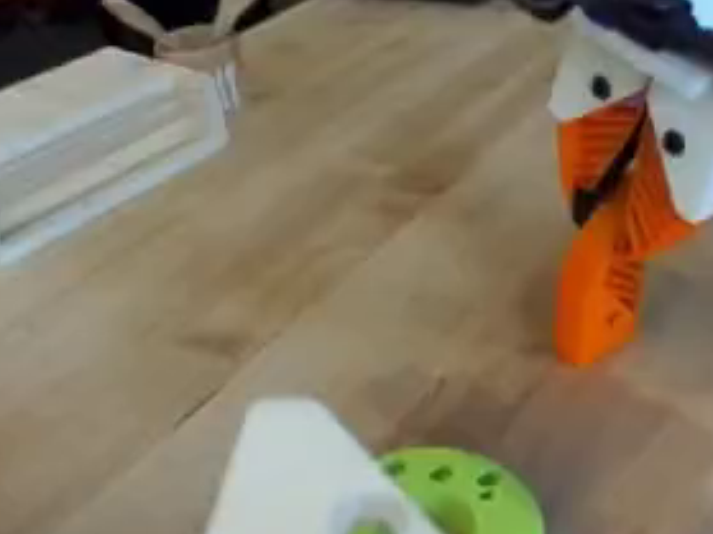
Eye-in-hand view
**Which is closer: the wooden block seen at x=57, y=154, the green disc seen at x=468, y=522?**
The green disc sits closer.

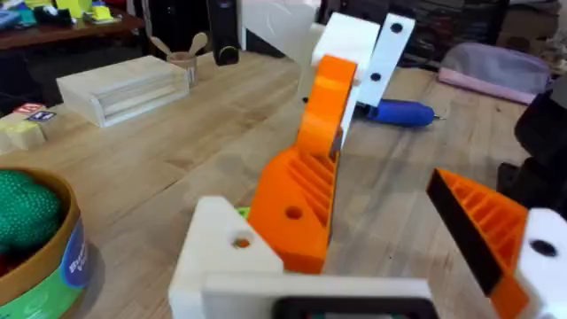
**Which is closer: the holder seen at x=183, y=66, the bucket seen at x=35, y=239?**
The bucket sits closer.

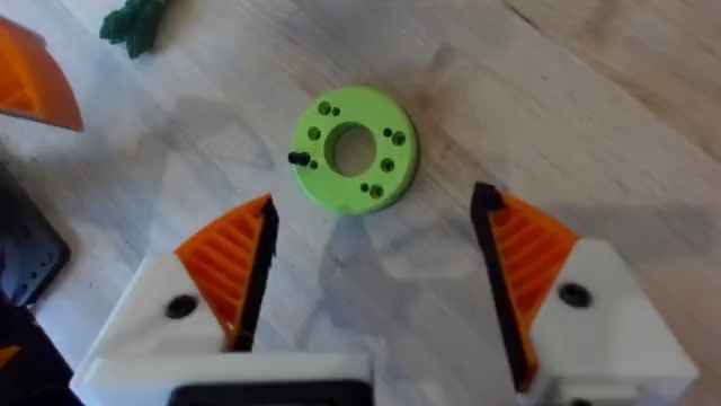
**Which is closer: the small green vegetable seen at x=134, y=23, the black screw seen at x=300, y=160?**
The black screw sits closer.

